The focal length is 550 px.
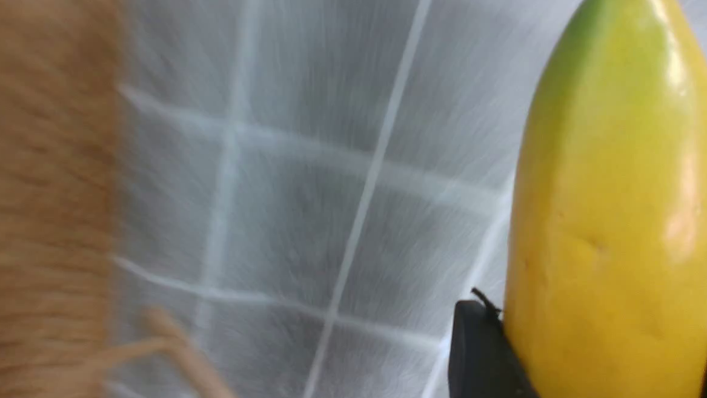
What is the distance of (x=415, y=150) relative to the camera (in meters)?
0.15

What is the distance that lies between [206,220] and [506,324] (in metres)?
0.10

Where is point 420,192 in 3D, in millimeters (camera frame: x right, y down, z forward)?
(19, -2, 156)

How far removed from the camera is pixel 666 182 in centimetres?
7.8

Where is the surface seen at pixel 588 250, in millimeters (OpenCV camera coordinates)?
(35, 8, 82)

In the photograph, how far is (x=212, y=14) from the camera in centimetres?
13.9

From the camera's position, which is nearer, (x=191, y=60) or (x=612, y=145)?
(x=612, y=145)

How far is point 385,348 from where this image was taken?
17.6 cm

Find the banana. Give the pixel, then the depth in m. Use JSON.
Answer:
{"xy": [617, 222], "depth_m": 0.080}

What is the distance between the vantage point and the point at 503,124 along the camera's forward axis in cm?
14.7

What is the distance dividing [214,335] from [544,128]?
0.13 m

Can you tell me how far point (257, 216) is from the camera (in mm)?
162

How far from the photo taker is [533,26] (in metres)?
0.14

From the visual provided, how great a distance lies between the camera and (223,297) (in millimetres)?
173

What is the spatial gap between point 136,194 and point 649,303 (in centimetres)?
13.4

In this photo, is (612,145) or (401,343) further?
(401,343)

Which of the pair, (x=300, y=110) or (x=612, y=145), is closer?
(x=612, y=145)

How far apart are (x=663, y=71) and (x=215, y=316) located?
143 millimetres
